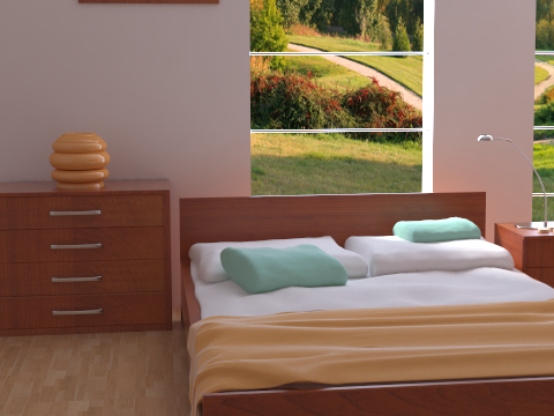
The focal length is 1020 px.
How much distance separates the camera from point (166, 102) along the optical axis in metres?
4.78

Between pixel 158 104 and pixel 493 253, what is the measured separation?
1.69 meters

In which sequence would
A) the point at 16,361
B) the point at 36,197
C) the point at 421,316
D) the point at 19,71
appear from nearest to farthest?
the point at 421,316 < the point at 16,361 < the point at 36,197 < the point at 19,71

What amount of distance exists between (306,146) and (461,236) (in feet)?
8.94

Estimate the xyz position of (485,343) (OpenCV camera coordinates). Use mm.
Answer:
(625, 406, 3081)

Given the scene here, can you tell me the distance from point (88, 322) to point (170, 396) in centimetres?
97

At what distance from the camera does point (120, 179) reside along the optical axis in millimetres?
4806

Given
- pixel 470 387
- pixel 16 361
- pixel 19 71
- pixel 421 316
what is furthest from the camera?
pixel 19 71

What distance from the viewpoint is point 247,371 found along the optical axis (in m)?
2.82

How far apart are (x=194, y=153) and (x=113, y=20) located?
72 cm

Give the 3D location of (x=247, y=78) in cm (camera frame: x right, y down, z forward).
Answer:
(-14, -61, 481)

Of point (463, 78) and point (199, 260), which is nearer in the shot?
point (199, 260)

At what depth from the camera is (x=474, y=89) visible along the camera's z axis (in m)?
4.96

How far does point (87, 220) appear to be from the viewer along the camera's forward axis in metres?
4.41

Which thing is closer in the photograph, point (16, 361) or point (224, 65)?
point (16, 361)

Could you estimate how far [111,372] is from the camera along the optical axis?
3.91 meters

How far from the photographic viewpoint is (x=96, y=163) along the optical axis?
4462mm

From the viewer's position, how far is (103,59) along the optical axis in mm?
4719

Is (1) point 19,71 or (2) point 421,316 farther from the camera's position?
(1) point 19,71

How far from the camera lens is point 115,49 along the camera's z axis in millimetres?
4721

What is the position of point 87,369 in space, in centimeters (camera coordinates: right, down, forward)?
(-73, 61, 396)

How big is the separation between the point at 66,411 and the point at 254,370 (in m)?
0.96

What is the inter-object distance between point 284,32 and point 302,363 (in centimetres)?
433
